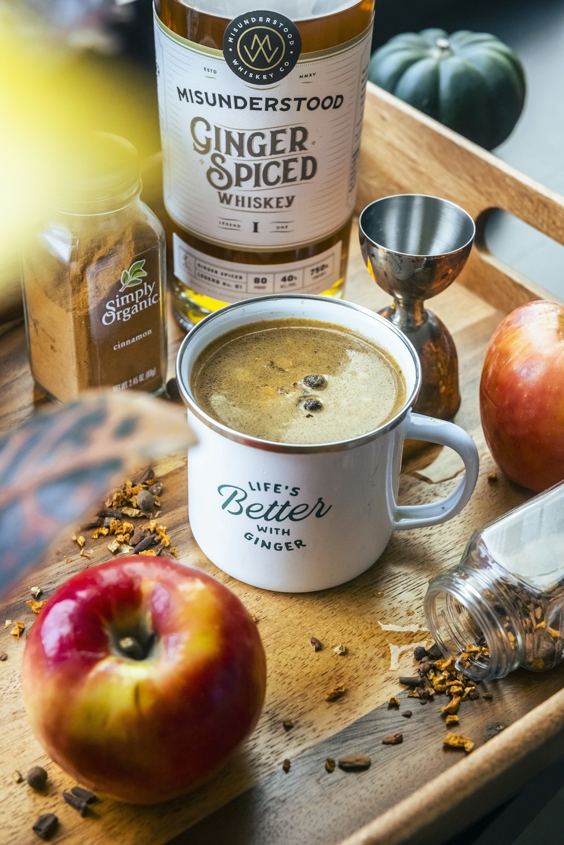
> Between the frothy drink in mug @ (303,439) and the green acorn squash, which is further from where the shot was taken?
the green acorn squash
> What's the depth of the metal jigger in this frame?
~55.5 cm
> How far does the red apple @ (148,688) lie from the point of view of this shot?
~42.5 cm
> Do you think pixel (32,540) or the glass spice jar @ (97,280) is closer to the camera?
pixel (32,540)
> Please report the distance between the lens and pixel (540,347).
~54.9 cm
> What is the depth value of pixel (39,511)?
~30.1 cm
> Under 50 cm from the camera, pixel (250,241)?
no
